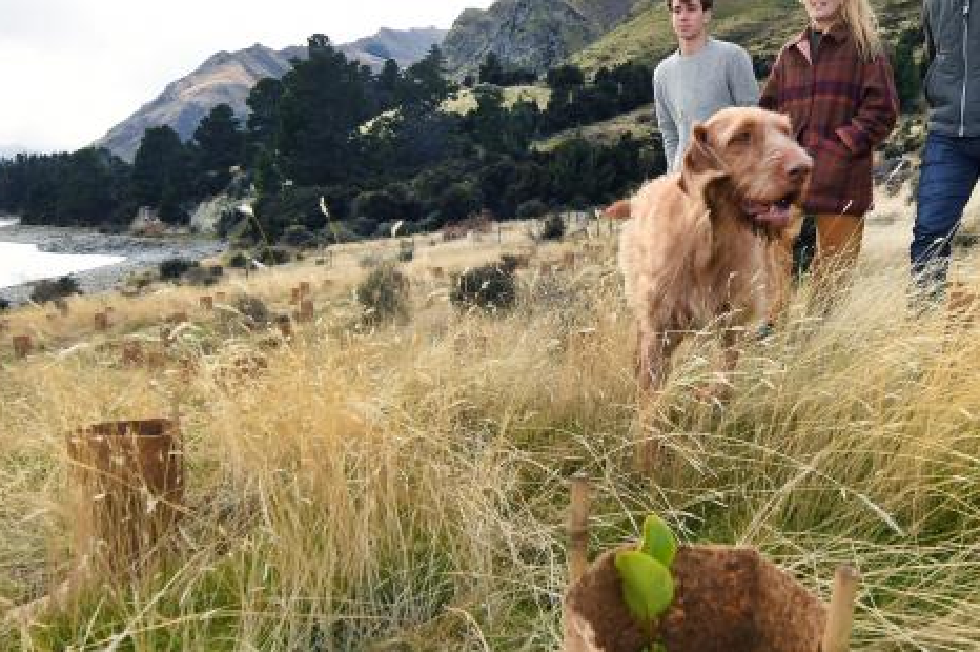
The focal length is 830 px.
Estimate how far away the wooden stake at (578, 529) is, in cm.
107.7
